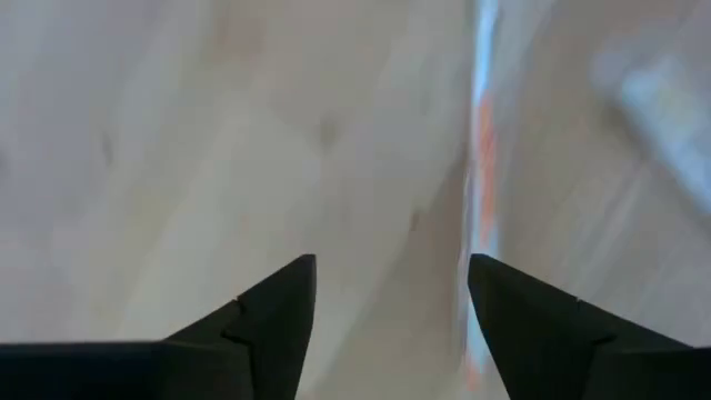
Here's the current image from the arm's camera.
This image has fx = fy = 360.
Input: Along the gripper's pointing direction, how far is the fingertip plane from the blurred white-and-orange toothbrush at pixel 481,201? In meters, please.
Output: 0.041 m.
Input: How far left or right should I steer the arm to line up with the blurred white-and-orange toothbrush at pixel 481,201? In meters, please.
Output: Right: 0.039 m.
